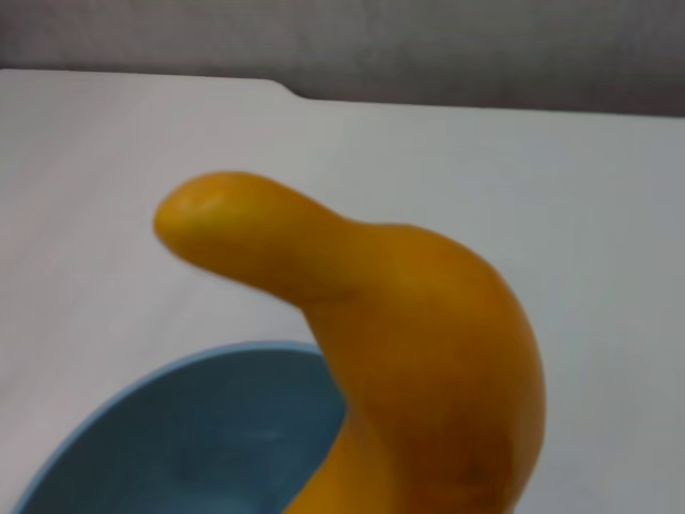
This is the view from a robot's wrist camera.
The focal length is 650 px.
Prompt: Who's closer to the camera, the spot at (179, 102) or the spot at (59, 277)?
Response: spot at (59, 277)

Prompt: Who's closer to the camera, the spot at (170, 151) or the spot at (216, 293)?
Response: spot at (216, 293)

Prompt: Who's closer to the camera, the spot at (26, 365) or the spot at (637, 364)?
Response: spot at (637, 364)

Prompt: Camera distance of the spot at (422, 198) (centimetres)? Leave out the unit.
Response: 40.2

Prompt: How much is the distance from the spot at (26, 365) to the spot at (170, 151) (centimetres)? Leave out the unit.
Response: 20.8

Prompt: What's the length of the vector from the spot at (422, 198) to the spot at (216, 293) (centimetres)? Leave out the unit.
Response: 13.8

